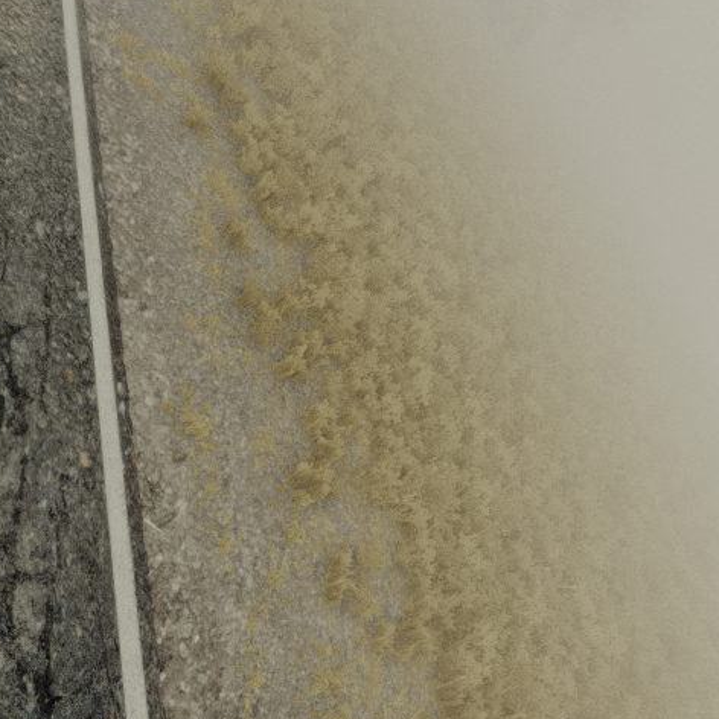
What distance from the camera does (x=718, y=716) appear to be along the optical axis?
11.6 metres

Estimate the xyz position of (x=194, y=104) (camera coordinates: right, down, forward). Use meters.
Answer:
(-2.58, -3.97, 7.25)

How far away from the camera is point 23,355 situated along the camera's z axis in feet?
12.7

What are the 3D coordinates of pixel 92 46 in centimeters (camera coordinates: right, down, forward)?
(-362, -423, 616)

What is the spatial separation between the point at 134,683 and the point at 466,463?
625 cm

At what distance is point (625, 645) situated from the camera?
32.0 feet

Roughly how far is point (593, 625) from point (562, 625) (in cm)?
151

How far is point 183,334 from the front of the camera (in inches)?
213

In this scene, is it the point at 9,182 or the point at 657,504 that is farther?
the point at 657,504

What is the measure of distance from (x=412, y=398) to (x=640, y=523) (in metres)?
8.89

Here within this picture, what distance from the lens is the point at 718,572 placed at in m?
15.9

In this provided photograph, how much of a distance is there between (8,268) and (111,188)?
6.14 ft

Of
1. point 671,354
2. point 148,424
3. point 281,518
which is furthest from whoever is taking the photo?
point 671,354

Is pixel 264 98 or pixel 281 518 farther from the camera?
pixel 264 98

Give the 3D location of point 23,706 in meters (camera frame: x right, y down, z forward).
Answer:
(-2.19, 2.25, 3.04)

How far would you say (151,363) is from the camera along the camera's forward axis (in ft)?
16.2

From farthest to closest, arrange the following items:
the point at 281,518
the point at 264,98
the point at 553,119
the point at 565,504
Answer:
1. the point at 553,119
2. the point at 565,504
3. the point at 264,98
4. the point at 281,518

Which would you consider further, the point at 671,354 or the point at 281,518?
the point at 671,354

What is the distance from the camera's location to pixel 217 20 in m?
8.91

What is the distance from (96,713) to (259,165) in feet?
23.0

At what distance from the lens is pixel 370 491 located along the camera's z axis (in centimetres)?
640
